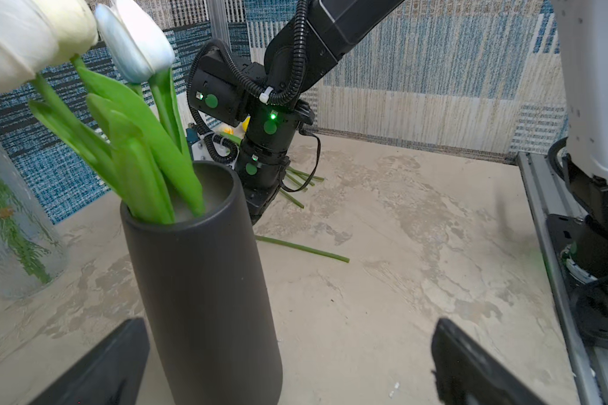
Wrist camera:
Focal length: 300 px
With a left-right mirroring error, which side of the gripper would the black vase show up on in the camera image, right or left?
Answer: Right
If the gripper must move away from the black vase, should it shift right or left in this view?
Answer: Right
